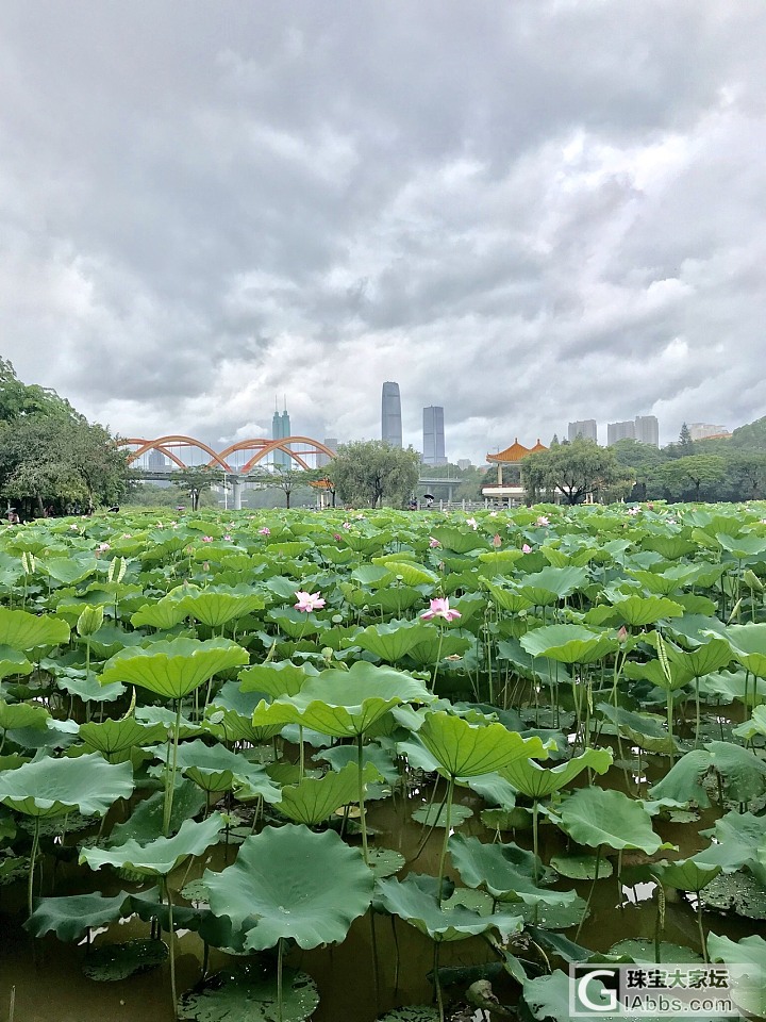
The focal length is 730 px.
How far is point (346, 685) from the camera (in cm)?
241.8
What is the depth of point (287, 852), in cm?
209.7
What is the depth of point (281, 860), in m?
2.079
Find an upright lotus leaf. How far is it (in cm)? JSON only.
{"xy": [345, 701], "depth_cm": 237.9}
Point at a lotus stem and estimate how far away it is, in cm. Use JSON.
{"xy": [446, 836], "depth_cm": 213.7}
